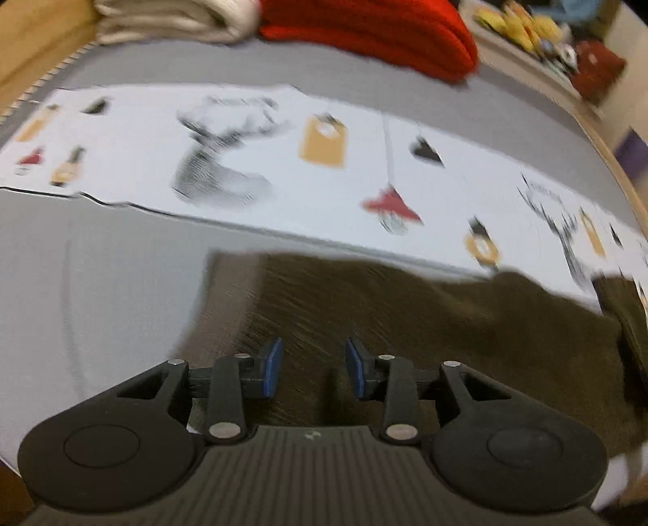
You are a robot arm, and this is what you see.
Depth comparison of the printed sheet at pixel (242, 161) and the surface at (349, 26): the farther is the surface at (349, 26).
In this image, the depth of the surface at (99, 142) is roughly 34.5 cm.
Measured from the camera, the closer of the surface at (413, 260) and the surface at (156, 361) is the surface at (156, 361).
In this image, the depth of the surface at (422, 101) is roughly 53.5 cm.
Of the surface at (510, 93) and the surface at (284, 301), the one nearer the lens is the surface at (284, 301).
